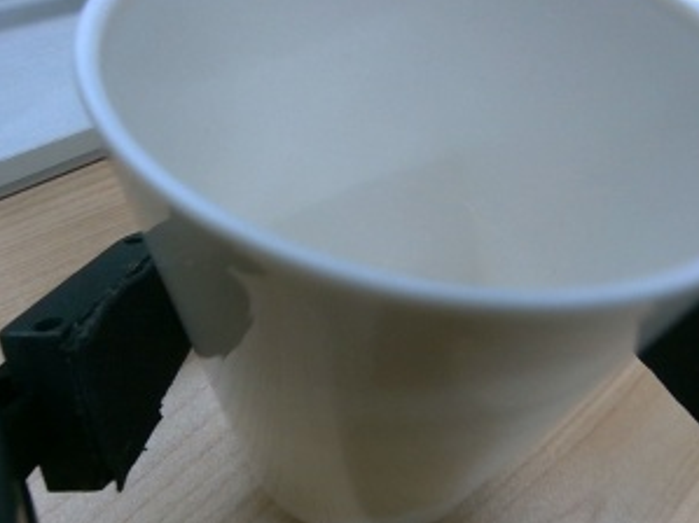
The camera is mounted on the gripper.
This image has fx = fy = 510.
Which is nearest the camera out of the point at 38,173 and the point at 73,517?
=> The point at 73,517
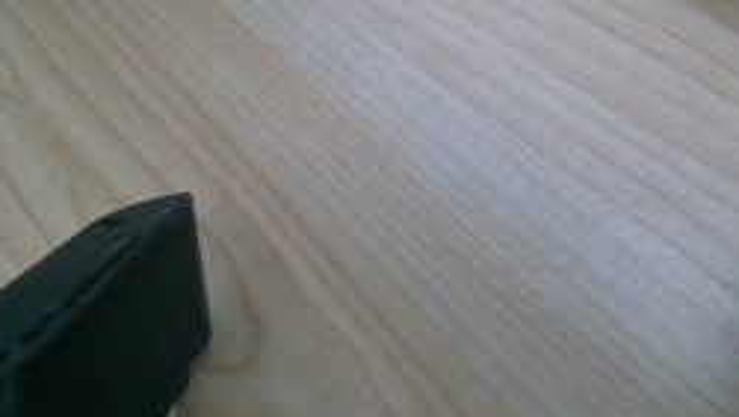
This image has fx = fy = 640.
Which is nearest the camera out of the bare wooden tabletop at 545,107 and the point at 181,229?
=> The point at 181,229
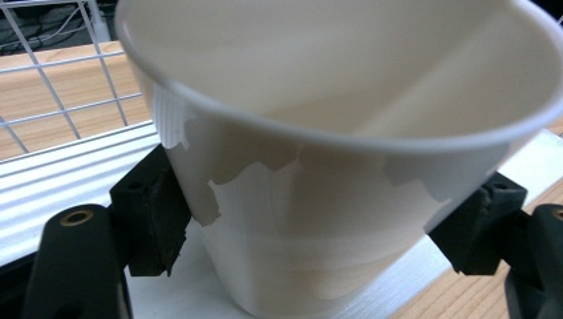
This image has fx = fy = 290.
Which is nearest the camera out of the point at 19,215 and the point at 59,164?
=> The point at 19,215
